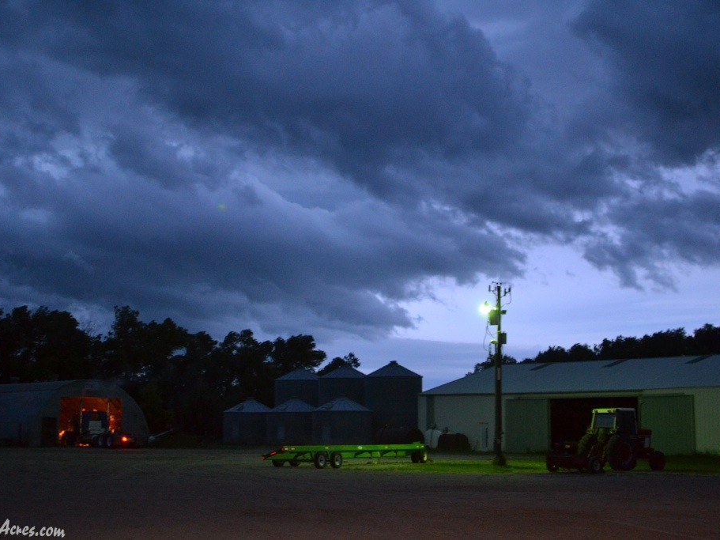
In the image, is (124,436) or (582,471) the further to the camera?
(124,436)

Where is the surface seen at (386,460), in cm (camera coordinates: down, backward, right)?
(900, -3969, 123)

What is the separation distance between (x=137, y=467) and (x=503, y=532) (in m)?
21.1

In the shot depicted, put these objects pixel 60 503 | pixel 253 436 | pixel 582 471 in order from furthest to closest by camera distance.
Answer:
pixel 253 436, pixel 582 471, pixel 60 503

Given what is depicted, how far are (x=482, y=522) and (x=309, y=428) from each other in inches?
2122

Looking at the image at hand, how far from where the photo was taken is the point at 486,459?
40.6 metres

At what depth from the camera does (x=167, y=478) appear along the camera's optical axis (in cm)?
2506

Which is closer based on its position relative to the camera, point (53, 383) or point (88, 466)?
point (88, 466)

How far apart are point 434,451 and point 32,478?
104ft

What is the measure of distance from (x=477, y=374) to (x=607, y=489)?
38490 mm

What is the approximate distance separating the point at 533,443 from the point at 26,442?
32940mm

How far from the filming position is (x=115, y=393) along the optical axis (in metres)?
60.4

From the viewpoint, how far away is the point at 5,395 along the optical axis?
6020 cm

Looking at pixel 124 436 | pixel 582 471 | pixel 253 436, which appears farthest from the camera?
pixel 253 436

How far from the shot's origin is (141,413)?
6188cm

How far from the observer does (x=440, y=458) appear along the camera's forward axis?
41.8 m

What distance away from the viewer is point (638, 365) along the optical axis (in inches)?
2045

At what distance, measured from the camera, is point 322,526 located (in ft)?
45.4

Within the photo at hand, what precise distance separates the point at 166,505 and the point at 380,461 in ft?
74.2

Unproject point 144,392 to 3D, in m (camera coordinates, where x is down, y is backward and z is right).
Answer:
(11.35, -77.68, -19.98)

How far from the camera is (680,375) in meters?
46.6

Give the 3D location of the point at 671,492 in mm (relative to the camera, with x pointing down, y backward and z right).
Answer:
(5555, -21025, 7786)

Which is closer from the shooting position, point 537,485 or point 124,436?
point 537,485
